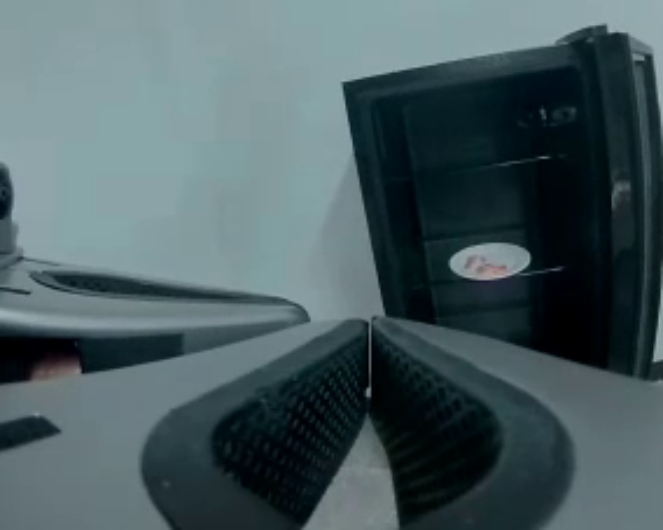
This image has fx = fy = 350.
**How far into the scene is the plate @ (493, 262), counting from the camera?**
67.7 centimetres, roughly.

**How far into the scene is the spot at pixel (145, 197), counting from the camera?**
106.7 centimetres, roughly.

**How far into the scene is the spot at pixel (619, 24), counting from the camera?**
55.1 centimetres, roughly.

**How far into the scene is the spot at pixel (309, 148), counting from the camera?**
90.1 centimetres, roughly.

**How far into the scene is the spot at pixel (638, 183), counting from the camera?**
38.9 centimetres, roughly.

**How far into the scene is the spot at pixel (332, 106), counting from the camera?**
83.4 centimetres, roughly.

